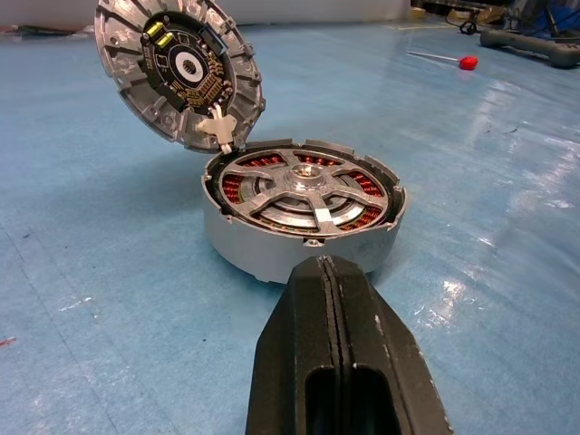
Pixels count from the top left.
The depth of the spoked rotor at (304, 186) is 16 centimeters.
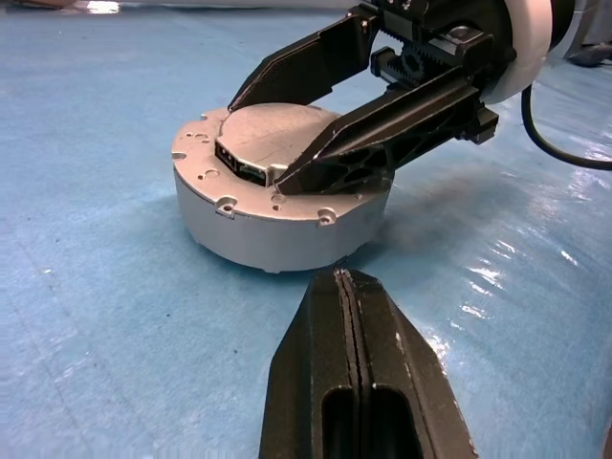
The depth of the motor housing at (278, 229) is 12 centimeters.
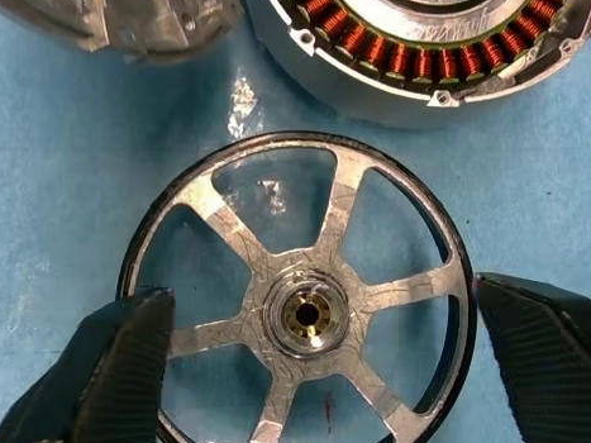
The depth of the wheel at (298, 314) is 11 centimeters.
